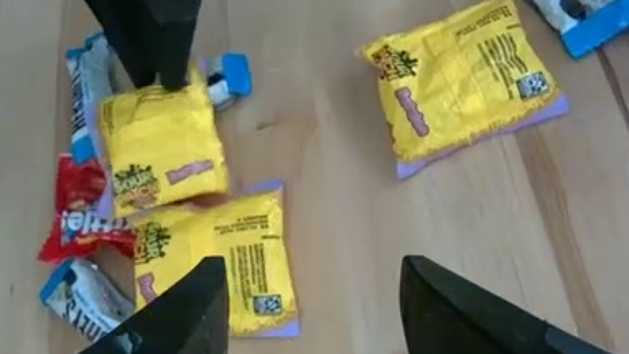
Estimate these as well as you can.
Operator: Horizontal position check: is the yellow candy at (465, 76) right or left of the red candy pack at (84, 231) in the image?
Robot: right
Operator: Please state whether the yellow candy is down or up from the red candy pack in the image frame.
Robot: up
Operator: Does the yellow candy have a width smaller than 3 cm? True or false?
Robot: false
